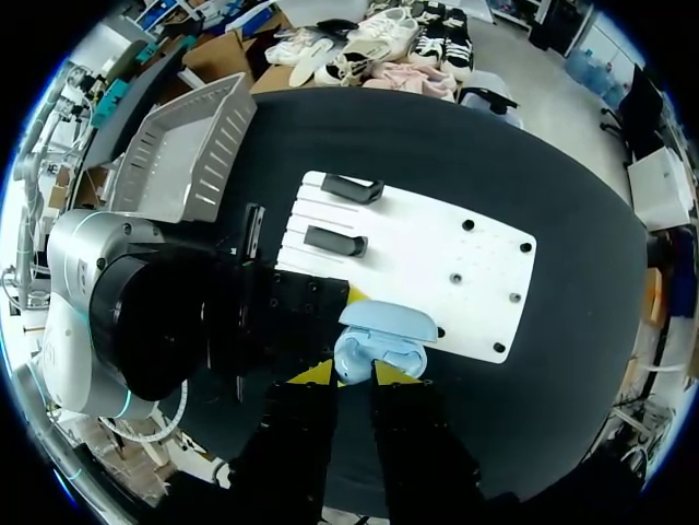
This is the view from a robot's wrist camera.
How long would a straight line from pixel (x=221, y=416) to the open case located at (x=382, y=342) be? Answer in a sentence. Answer: Pixel (x=221, y=416) and the open case located at (x=382, y=342) are 37.0 centimeters apart.
How long would a straight line from pixel (x=287, y=182) to pixel (x=435, y=334) be? Answer in a sentence. Answer: Pixel (x=287, y=182) and pixel (x=435, y=334) are 26.1 centimeters apart.
How long would a straight line from pixel (x=365, y=292) to pixel (x=506, y=324) be? Answer in a sentence. Answer: Pixel (x=365, y=292) and pixel (x=506, y=324) are 17.1 centimeters apart.
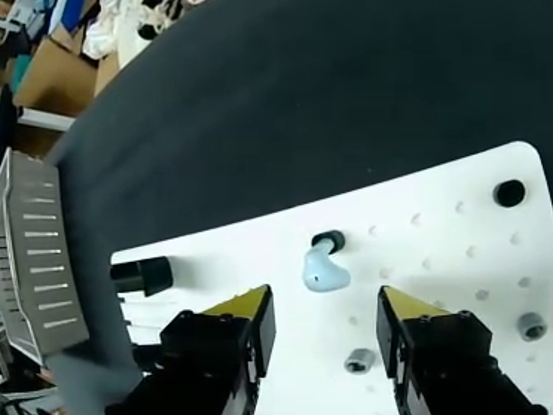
How long would a straight line from the board located at (x=469, y=246) to the loose light blue earbud located at (x=323, y=268) be? Answer in a sentence. Answer: The board located at (x=469, y=246) and the loose light blue earbud located at (x=323, y=268) are 6.2 centimeters apart.
How long would a straight line from pixel (x=547, y=33) to pixel (x=97, y=170) be? Answer in a sentence. Answer: Pixel (x=547, y=33) and pixel (x=97, y=170) are 35.9 centimeters apart.
How long would a straight line from pixel (x=504, y=266) to pixel (x=217, y=88) be? Answer in a sentence. Answer: Pixel (x=504, y=266) and pixel (x=217, y=88) are 18.7 centimeters apart.
